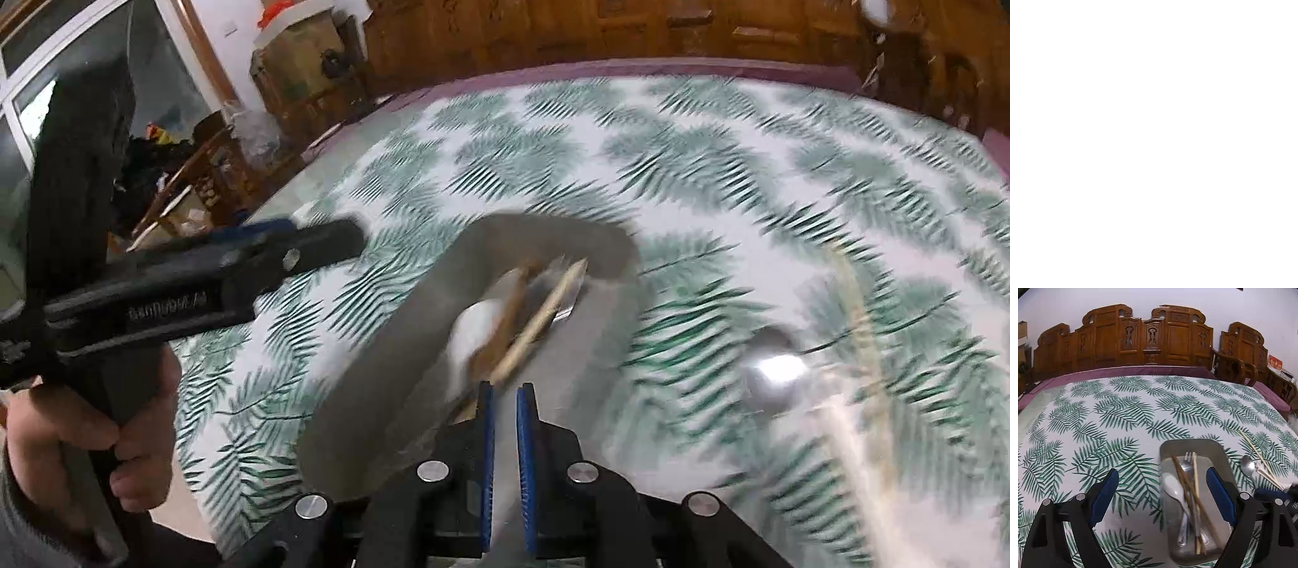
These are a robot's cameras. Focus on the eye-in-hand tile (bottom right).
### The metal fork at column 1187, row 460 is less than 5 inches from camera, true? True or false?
False.

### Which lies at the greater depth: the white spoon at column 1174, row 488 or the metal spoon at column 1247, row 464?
The metal spoon.

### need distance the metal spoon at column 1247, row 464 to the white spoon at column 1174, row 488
7.0 inches.

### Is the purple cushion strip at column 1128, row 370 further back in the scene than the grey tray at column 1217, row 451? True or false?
True.

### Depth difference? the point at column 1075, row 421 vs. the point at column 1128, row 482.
4.9 inches.

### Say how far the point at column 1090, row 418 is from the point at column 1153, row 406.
7.9 inches.

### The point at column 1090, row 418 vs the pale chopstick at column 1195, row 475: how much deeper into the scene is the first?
5.5 inches.

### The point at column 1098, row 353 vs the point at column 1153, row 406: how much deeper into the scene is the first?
25.5 inches.

